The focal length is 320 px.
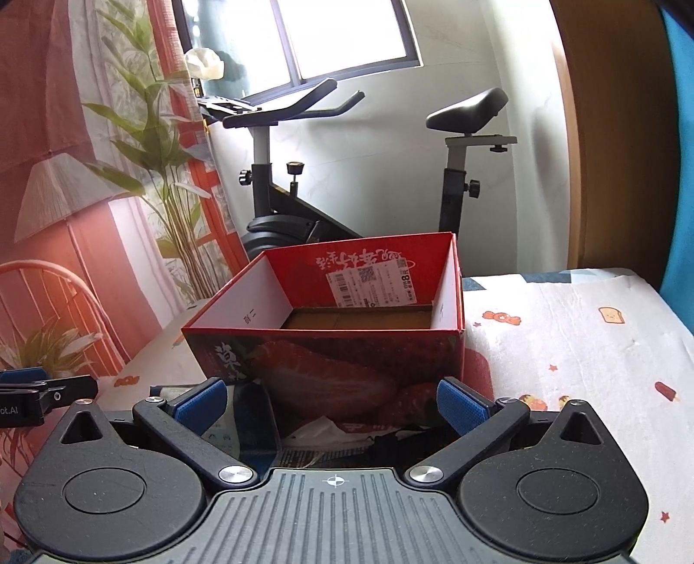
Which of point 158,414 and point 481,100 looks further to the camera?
point 481,100

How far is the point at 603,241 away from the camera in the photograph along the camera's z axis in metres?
0.48

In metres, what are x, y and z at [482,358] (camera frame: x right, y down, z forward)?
(0.197, 0.072, 0.383)

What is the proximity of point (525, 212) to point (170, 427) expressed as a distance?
1.17 metres

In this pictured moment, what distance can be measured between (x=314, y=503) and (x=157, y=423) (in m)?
0.05

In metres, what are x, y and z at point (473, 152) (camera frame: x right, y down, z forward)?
(0.515, -0.544, 1.004)

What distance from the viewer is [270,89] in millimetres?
1187

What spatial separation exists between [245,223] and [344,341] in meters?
1.19

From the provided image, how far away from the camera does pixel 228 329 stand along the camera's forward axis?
12.93 inches

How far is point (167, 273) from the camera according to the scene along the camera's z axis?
2.277 ft

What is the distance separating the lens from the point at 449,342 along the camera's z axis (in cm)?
25.0

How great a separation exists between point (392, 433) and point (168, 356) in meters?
0.46

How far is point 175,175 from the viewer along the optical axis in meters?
0.70

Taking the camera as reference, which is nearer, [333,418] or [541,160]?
[333,418]

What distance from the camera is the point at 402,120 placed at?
1.01m

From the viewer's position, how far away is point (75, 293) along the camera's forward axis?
45.7 cm

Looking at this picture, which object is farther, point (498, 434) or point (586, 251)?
point (586, 251)
